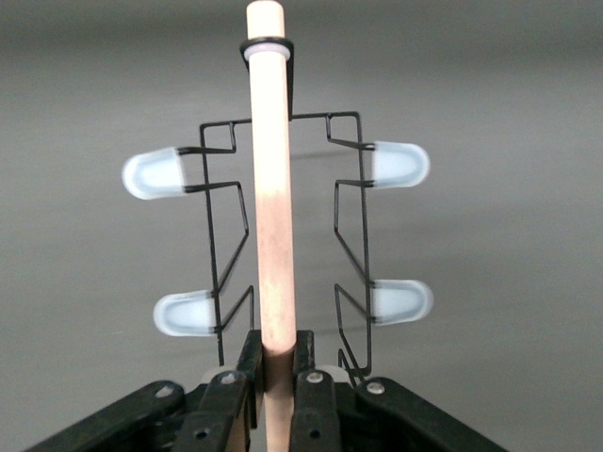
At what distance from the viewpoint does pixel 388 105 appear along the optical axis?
1.547ft

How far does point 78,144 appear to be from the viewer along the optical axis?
464mm

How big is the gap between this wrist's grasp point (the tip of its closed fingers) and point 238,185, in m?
0.333

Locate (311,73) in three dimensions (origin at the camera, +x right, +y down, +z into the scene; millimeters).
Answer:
(9, -198, 461)

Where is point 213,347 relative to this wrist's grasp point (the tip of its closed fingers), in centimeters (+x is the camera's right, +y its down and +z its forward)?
(-11.9, 10.5, 35.5)

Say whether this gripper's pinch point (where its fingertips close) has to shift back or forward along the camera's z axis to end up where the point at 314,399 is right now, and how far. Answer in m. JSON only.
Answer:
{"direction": "back", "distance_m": 0.059}

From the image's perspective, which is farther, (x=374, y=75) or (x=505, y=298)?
(x=505, y=298)

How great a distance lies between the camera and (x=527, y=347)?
539 mm

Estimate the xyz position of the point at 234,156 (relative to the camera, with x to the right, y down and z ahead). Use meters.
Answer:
(-0.091, -0.095, 0.475)

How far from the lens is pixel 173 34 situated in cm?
44.7

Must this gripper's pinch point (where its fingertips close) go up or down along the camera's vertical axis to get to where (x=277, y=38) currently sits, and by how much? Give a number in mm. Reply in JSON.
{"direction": "up", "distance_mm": 130}

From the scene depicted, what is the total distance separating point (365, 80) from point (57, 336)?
545 mm

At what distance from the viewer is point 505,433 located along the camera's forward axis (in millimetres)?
562

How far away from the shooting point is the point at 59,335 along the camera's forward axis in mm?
507

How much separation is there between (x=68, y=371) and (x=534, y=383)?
689mm

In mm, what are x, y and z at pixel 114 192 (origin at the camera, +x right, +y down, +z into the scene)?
(-249, -49, 476)

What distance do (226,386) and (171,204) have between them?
40.5 centimetres

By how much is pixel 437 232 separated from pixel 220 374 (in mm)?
439

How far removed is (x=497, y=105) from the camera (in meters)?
0.477

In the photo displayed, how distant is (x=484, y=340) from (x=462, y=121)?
31.7 centimetres

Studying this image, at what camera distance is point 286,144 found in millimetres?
135

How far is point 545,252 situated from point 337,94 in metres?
0.366

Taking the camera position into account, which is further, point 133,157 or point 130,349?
point 130,349

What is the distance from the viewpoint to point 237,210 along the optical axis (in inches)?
19.16
